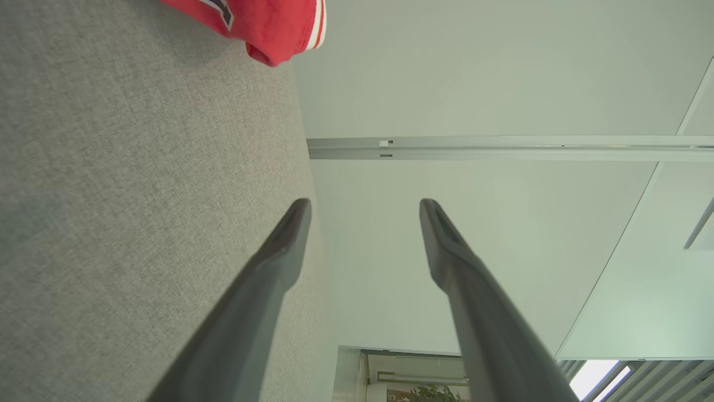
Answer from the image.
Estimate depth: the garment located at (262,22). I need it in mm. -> 132mm.
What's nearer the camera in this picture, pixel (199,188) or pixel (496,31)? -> Pixel (199,188).
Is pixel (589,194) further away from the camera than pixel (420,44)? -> Yes.
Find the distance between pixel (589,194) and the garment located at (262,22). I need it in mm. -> 910mm.
